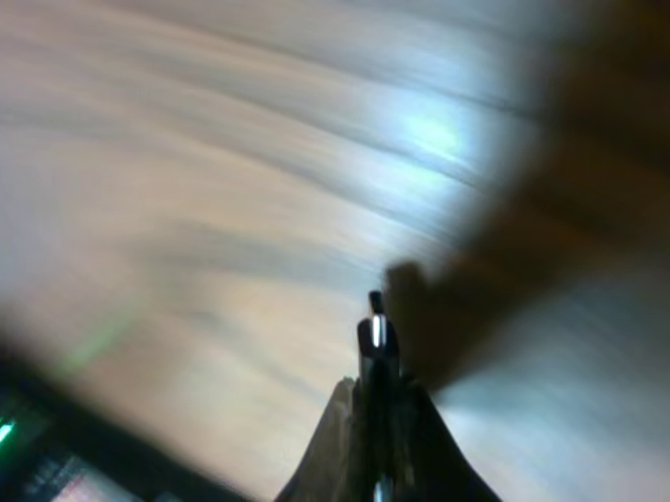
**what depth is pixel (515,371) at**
approx. 76 millimetres

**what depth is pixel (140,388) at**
approx. 196 millimetres

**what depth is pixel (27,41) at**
approx. 90 millimetres

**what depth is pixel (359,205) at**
approx. 71 millimetres

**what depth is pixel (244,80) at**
approx. 67 millimetres

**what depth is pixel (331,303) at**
approx. 91 millimetres

